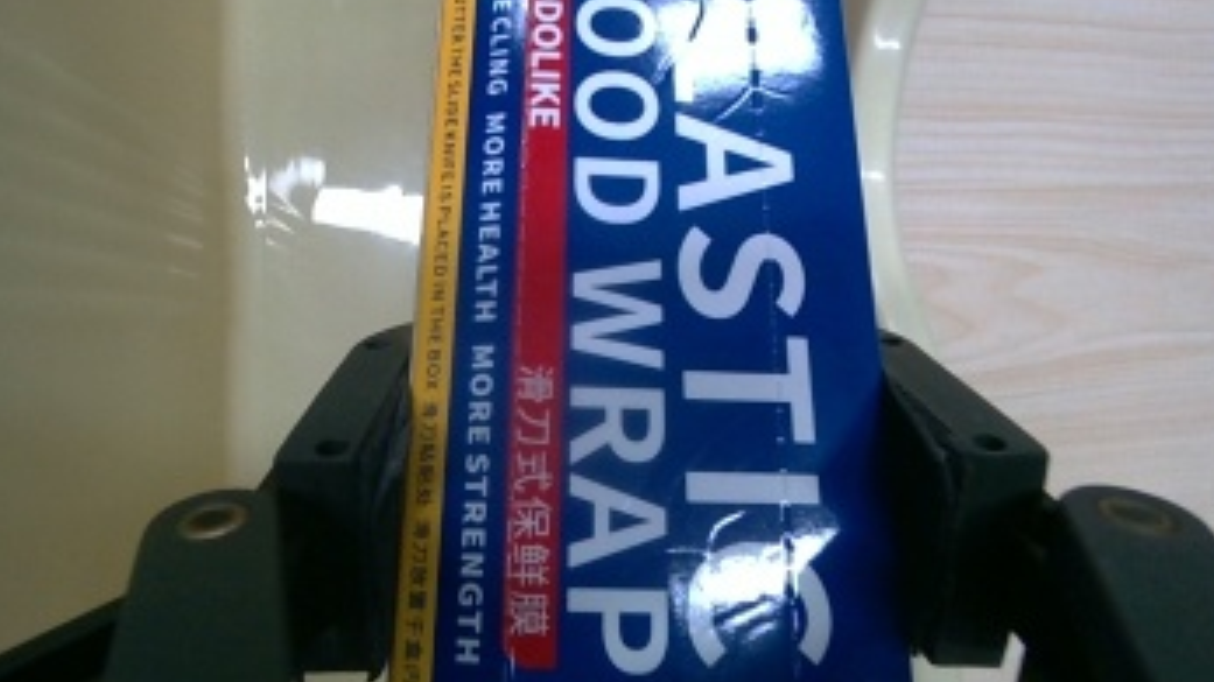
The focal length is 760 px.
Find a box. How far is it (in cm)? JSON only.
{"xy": [648, 599], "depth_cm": 7.8}
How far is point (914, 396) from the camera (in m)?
0.083
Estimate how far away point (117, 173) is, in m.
0.177
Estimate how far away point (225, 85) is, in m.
0.249
